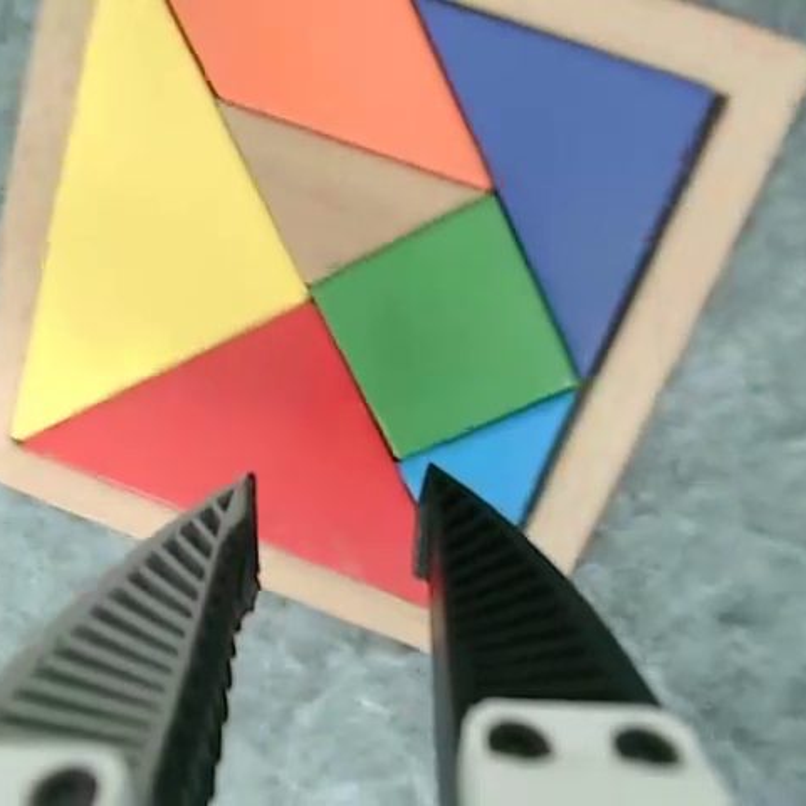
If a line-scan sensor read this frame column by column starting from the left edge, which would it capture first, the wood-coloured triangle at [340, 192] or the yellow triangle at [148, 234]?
the yellow triangle
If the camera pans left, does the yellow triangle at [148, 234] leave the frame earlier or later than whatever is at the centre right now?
later
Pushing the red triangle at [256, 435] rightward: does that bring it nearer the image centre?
yes
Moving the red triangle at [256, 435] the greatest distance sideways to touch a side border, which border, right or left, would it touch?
right
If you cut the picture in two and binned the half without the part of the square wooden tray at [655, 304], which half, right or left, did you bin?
left
